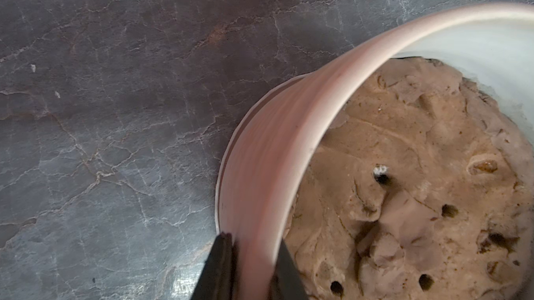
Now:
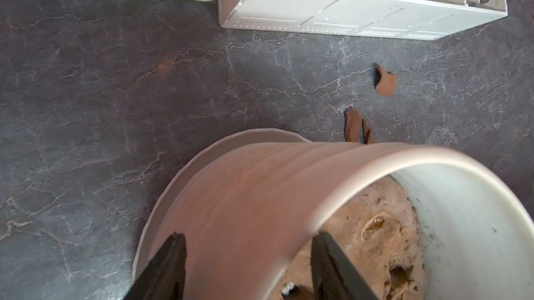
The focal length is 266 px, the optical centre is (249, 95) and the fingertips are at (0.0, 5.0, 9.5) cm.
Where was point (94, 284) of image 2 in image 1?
[166, 230]
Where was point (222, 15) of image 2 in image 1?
out of view
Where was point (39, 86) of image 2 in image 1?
[113, 59]
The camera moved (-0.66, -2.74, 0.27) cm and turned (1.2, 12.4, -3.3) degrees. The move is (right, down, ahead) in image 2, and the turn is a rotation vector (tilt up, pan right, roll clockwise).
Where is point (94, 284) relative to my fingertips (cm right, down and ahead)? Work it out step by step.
In image 1: (166, 230)
Lens distortion: small
Without the rotation = (166, 230) rotated by (-1.2, -12.4, 3.3) degrees = (87, 244)
Shift in y = 244 − 284 = -40 px
Pixels from centre = 244 − 95 = 149 px
Depth = (focal length × move down − pixels from centre × move ahead) / shift = (266 × (-2.74) − 149 × 0.27) / (-40) = (-728.84 − 40.23) / (-40) = -769.07 / (-40) = 19.2 cm
Right of the camera ≈ -11.2 cm
Down from the camera ≈ 12.8 cm
From the fingertips = (right, down, depth) − fingertips = (-11.2, 12.8, 19.2) − (0.0, 5.0, 9.5) = (-11.2, 7.8, 9.7) cm
Would the fingertips close on that exact spot? no
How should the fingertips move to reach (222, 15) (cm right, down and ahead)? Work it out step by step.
In image 1: out of view, so can't triangulate
Depth ≈ 25.9 cm
Right of the camera ≈ -2.7 cm
Down from the camera ≈ -7.3 cm
From the fingertips = (right, down, depth) − fingertips = (-2.7, -7.3, 25.9) − (0.0, 5.0, 9.5) = (-2.7, -12.3, 16.4) cm
Would the fingertips close on that exact spot? no
